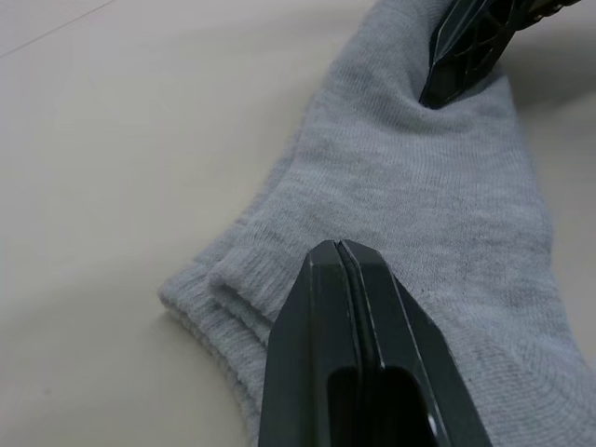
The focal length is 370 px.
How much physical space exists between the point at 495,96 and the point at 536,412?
12.2 cm

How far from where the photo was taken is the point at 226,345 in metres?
0.083

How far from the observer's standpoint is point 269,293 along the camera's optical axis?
8.5 centimetres

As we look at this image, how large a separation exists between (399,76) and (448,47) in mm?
27

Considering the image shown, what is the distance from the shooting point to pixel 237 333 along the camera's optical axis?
0.084m

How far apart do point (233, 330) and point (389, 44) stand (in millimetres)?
122

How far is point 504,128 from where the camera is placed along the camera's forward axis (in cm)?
13.7

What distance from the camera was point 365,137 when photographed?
13.0cm

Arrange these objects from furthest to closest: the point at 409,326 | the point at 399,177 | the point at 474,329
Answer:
the point at 399,177 → the point at 474,329 → the point at 409,326

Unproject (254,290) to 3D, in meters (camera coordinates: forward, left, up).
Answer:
(0.085, 0.010, -0.016)

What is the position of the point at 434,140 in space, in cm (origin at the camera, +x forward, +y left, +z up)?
(13.3, -5.0, 3.0)

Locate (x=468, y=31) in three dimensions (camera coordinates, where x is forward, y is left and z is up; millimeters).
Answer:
(146, -69, 77)

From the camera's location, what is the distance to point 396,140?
0.132 m

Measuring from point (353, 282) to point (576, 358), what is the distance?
57 mm

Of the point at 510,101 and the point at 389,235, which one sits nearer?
the point at 389,235

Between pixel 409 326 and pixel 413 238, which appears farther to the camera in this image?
pixel 413 238

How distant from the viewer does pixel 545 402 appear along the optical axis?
0.242ft

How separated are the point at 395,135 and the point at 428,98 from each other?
0.093ft

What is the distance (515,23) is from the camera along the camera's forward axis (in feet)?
0.473

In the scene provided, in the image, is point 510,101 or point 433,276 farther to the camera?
point 510,101

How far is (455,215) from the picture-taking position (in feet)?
0.367

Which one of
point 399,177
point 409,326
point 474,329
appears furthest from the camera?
point 399,177
